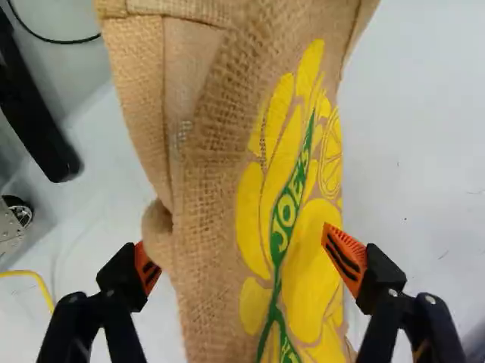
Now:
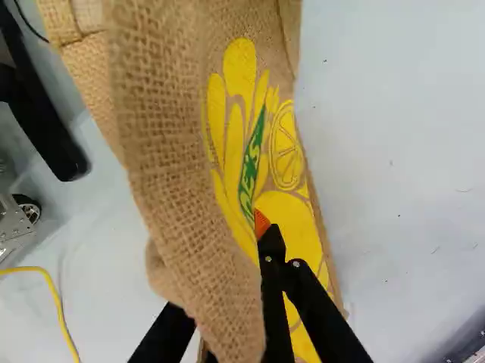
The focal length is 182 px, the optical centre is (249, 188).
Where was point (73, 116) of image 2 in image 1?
[64, 115]
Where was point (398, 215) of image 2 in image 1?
[404, 220]
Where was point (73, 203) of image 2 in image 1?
[65, 205]
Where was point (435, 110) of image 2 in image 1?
[442, 109]
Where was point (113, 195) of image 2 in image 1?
[106, 197]
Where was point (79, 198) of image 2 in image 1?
[71, 200]
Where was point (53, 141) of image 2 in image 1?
[44, 140]
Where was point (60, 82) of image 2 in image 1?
[52, 80]
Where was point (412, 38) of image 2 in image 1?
[418, 34]
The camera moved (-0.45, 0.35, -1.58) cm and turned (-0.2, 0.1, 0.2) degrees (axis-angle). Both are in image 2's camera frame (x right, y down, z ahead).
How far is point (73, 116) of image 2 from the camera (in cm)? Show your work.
Match in image 1: (64, 115)
Lens distortion: too large to triangulate
Depth by eye ≈ 39.0 cm
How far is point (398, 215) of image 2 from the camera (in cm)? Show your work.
Match in image 1: (404, 220)
Lens distortion: small
Corrected for the turn = (404, 220) rotated by (0.2, -0.1, -0.2) degrees = (403, 219)
Disparity in x = 403 − 398 = 5 px, too small to triangulate
Depth by eye ≈ 32.7 cm
